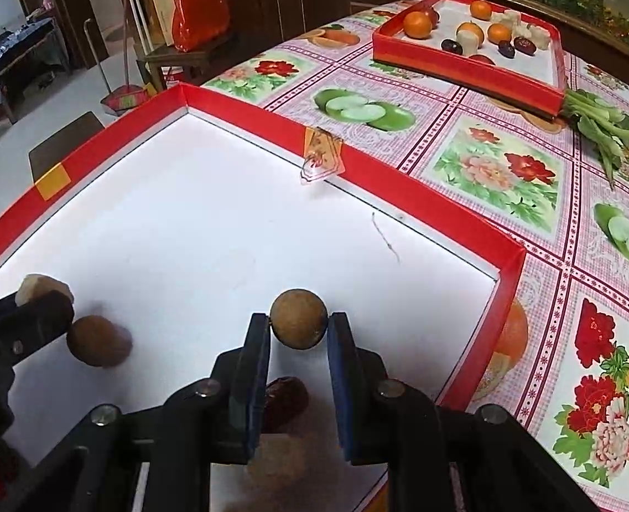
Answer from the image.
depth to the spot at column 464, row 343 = 0.141m
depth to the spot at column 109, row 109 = 1.782m
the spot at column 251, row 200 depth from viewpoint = 0.191m
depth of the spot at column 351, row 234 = 0.177m
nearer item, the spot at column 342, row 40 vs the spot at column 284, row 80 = the spot at column 284, row 80
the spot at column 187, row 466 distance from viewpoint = 0.053m
